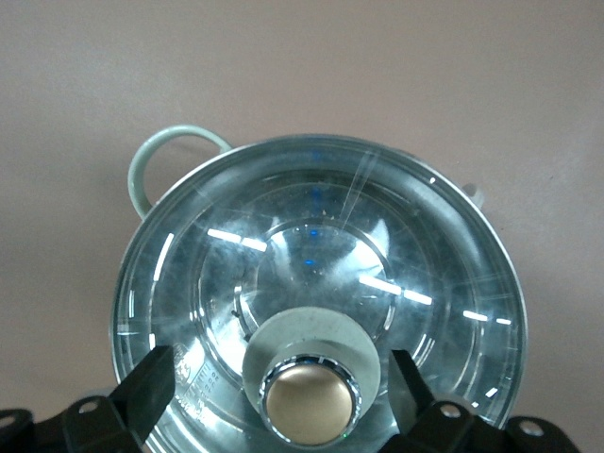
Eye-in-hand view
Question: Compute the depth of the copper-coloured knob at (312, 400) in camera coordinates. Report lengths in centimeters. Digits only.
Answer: 15.0

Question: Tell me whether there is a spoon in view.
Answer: No, there isn't.

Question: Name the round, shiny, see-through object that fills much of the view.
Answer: A glass pot lid.

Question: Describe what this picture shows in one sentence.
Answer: A pot with a clear glass lid and pale handles sits on a plain brownish surface, with two black gripper fingers reaching in from the bottom.

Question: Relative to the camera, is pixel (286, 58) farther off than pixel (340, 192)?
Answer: yes

